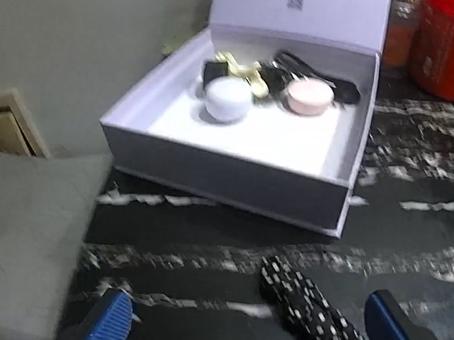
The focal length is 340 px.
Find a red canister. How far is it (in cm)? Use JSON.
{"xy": [452, 38], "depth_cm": 32.6}
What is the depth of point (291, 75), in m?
0.37
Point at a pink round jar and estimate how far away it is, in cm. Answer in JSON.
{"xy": [309, 98], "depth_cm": 35.1}
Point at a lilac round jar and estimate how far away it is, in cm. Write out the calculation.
Pixel: (229, 104)
Edges: (205, 100), (252, 100)
Size in the image = 252 - 205 = 47 px
True size ≈ 5.0 cm
Depth = focal length × true size / size in the image = 340 × 5.0 / 47 = 36.2 cm
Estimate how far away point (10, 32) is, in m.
0.54
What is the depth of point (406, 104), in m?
0.39
